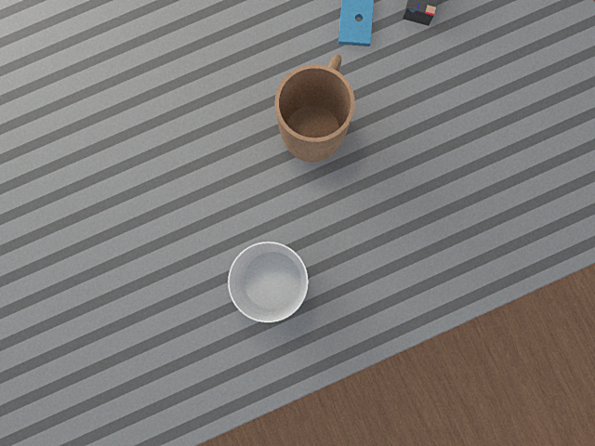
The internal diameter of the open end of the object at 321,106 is 0.081 metres.
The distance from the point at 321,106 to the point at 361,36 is 0.112 metres.
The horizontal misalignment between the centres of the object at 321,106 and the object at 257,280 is 0.208 metres.
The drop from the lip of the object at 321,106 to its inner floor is 0.112 metres.
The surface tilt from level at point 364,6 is 0°.
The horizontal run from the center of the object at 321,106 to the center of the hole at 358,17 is 0.172 metres.
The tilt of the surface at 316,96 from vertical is 3°.
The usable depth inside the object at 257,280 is 0.078 metres.
